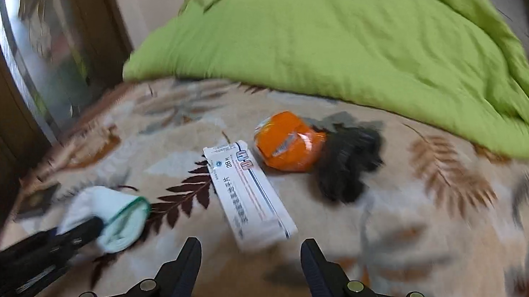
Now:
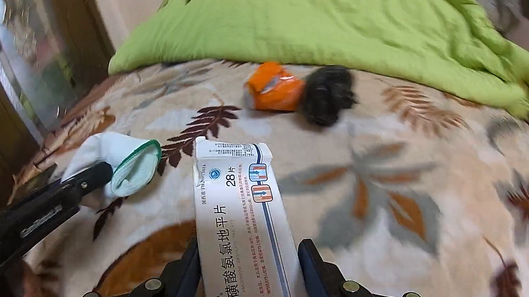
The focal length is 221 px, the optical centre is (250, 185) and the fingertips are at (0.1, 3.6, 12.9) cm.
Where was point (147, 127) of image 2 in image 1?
[147, 169]
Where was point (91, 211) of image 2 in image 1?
[88, 259]
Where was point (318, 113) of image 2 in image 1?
[334, 189]
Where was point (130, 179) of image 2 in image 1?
[120, 235]
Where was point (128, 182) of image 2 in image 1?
[118, 237]
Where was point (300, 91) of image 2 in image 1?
[319, 149]
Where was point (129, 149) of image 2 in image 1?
[119, 206]
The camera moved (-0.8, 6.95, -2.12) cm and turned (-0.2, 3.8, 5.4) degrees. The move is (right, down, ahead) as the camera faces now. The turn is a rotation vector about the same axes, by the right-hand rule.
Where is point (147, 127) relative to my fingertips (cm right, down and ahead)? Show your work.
In image 1: (147, 169)
Lens distortion: too large to triangulate
Depth by eye ≈ 26.4 cm
Right of the camera ≈ -13.7 cm
Down from the camera ≈ -7.8 cm
From the fingertips = (right, down, depth) - fingertips = (-13.7, -7.8, 26.4) - (0.1, 3.6, 12.9) = (-13.8, -11.4, 13.5) cm
Between the fingers? no
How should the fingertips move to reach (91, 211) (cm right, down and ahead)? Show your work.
In image 1: (88, 259)
Lens distortion: too large to triangulate
Depth by eye ≈ 19.8 cm
Right of the camera ≈ -17.7 cm
Down from the camera ≈ 2.9 cm
From the fingertips = (right, down, depth) - fingertips = (-17.7, 2.9, 19.8) - (0.1, 3.6, 12.9) = (-17.8, -0.7, 6.9) cm
Between the fingers? no
